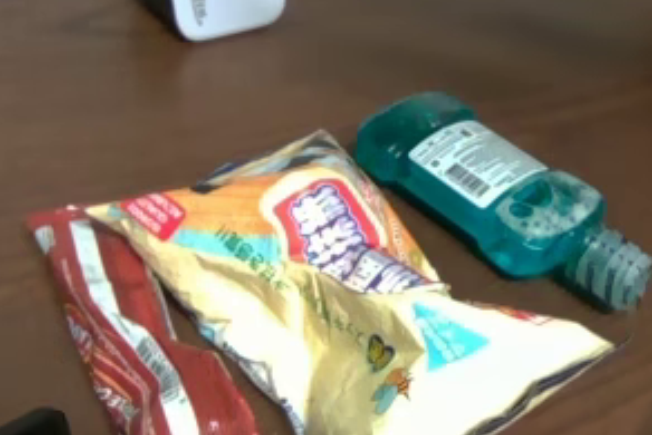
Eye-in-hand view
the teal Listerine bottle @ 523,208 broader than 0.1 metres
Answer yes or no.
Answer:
No.
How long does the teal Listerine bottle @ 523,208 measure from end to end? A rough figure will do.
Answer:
0.17 metres.
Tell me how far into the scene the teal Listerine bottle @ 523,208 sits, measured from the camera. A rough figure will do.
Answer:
0.37 metres.
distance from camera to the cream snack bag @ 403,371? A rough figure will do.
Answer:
0.24 metres.
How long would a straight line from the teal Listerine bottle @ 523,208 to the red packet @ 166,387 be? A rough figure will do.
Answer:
0.19 metres.
